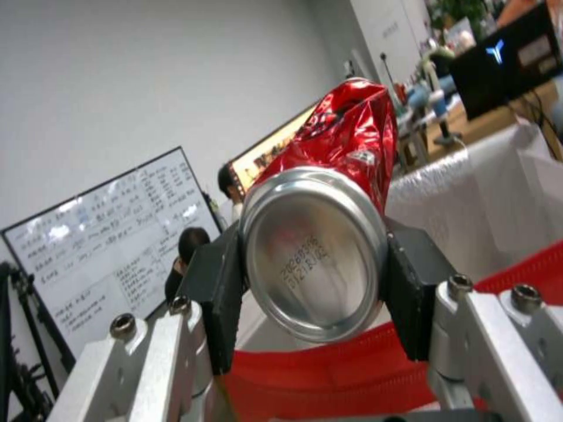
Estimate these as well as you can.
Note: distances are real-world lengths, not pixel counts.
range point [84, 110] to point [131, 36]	2.8 ft.
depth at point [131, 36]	9.4 ft.
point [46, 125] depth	7.2 ft.
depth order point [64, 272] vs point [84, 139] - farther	Point [84, 139].
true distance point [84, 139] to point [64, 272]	2.8 ft.
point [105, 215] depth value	7.5 ft.
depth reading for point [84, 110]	7.9 ft.
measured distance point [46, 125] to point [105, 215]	2.2 ft.
